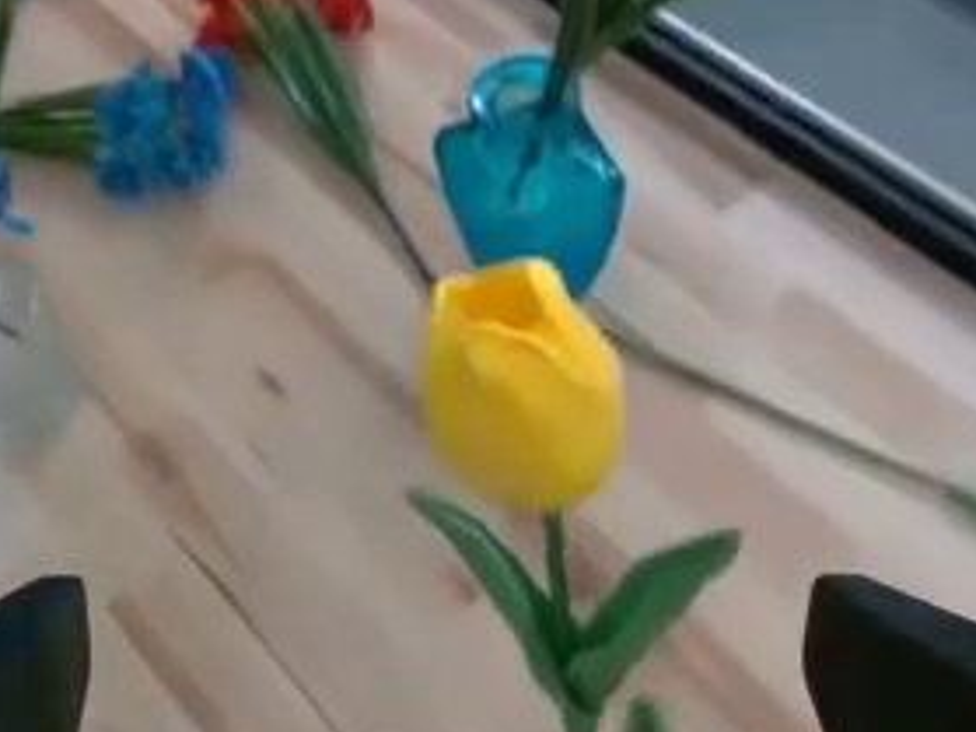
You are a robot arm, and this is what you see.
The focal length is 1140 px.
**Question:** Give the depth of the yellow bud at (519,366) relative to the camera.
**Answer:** Approximately 17cm.

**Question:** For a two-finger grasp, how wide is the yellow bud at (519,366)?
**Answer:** Approximately 3cm.

